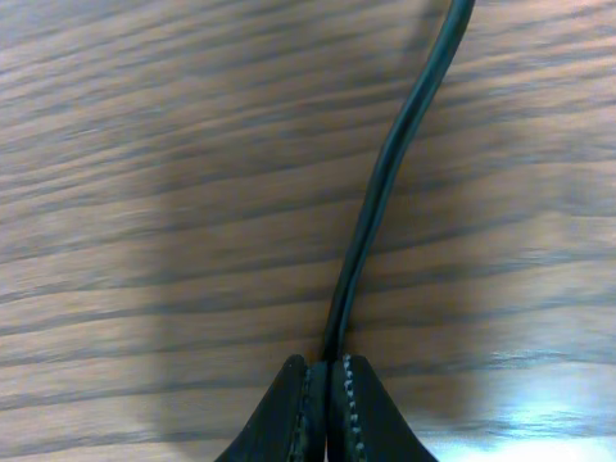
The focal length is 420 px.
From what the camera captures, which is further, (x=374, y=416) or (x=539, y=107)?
(x=539, y=107)

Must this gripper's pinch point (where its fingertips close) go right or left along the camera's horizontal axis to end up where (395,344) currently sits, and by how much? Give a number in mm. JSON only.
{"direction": "right", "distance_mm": 17}

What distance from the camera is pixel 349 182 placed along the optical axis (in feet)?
0.324

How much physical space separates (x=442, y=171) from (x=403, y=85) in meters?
0.022

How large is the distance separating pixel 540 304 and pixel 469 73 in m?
0.055

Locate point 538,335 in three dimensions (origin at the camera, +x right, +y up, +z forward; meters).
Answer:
(0.052, -0.024, 0.091)

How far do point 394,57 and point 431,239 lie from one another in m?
0.043

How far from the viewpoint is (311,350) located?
101 millimetres

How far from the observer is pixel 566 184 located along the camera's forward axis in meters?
0.090

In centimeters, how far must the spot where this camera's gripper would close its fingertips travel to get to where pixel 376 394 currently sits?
2.5

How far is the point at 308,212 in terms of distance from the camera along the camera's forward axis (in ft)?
0.330

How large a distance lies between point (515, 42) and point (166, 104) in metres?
0.085

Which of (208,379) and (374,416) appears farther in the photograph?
(208,379)

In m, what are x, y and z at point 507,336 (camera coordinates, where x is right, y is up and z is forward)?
(0.046, -0.024, 0.093)

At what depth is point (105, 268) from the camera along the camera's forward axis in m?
0.111

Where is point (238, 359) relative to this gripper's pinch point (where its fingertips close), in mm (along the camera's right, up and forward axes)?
(-21, 2, 10)

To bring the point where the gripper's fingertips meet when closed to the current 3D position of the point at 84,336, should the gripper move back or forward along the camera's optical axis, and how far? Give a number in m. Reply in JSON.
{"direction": "forward", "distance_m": 0.017}

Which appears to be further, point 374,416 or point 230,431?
point 230,431

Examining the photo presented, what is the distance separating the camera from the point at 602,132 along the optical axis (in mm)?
88

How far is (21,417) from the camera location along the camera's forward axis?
11.7 centimetres

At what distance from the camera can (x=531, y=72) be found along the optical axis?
91mm

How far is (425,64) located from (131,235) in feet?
0.275

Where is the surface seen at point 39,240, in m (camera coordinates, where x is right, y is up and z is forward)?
(-0.072, -0.003, 0.114)

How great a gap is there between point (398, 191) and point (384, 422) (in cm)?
5.2

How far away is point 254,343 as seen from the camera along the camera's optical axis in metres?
0.104
